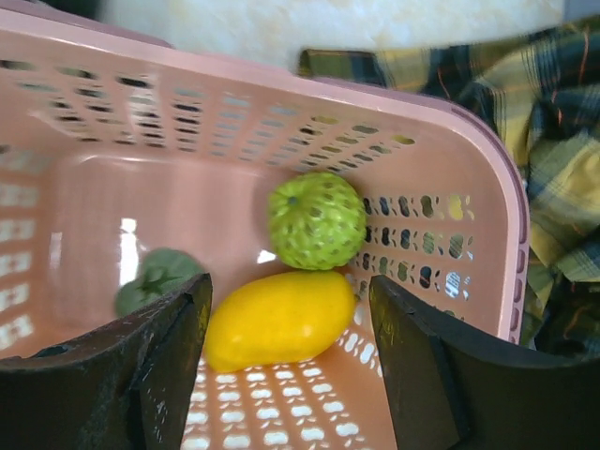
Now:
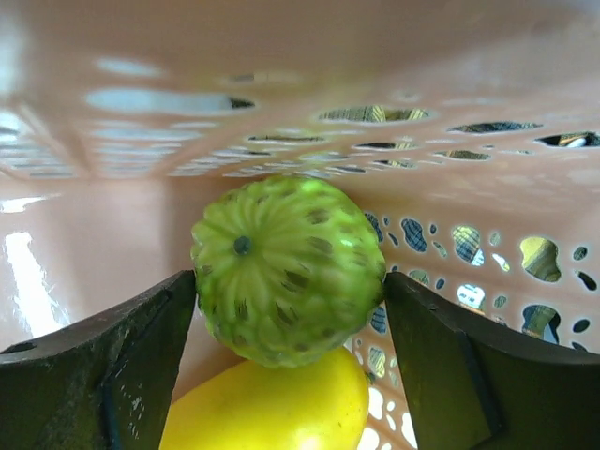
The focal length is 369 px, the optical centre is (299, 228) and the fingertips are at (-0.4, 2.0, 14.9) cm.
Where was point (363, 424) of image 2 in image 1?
[346, 323]
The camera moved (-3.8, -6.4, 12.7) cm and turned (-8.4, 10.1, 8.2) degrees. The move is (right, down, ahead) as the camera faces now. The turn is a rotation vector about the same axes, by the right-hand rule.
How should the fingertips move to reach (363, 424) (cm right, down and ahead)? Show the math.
Same point in image 1: (346, 323)
Lens distortion: small
Without the rotation = (346, 323) rotated by (8.4, -10.1, -8.2) degrees = (289, 264)
Parallax in y = 264 - 424 = -160 px
Pixels from centre = 264 - 228 = 36 px
Depth = (focal length × move down - pixels from centre × move ahead) / parallax = (369 × (-6.4) - 36 × 12.7) / (-160) = (-2361.6 - 457.2) / (-160) = -2818.8 / (-160) = 17.6 cm
Right of the camera ≈ 3.1 cm
Down from the camera ≈ 9.5 cm
Offset = (right, down, depth) - fingertips = (3.1, 9.5, 17.6) - (-0.4, 2.0, 14.9) = (3.5, 7.5, 2.7) cm
Would the fingertips close on that exact spot? no
